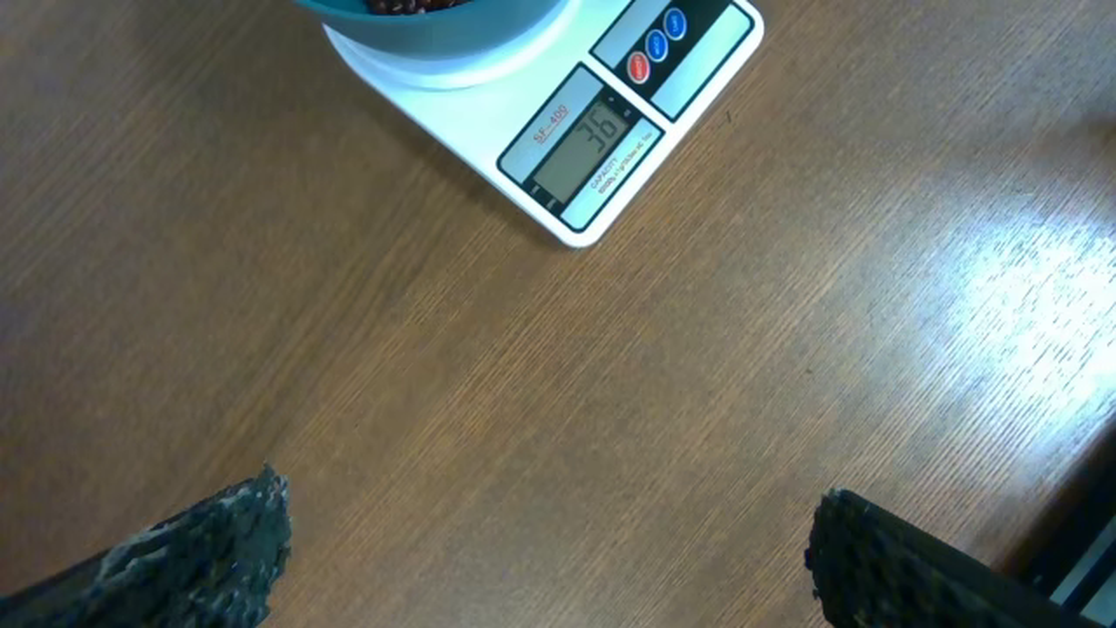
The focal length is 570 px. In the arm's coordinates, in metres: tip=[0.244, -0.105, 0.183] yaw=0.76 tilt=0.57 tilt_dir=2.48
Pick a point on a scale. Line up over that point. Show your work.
Scale: pixel (564, 110)
Going straight down, the gripper lands at: (593, 421)
Offset right in the picture ≈ -0.013 m
Offset up in the picture ≈ 0.155 m
Picture right, in the arm's axes = (cos(yaw), sin(yaw)) = (cos(0.76), sin(0.76)) = (0.725, 0.689)
Picture up, in the arm's axes = (-sin(yaw), cos(yaw)) = (-0.689, 0.725)
Move = offset right × picture right + offset up × picture up = -0.013 × (0.725, 0.689) + 0.155 × (-0.689, 0.725) = (-0.116, 0.103) m
New position = tip + move = (0.244, -0.105) + (-0.116, 0.103) = (0.128, -0.002) m
Distance to move = √((-0.116)² + 0.103²) = 0.155 m
Lined up already (within 0.02 m)? 0.155 ≥ 0.02, so no
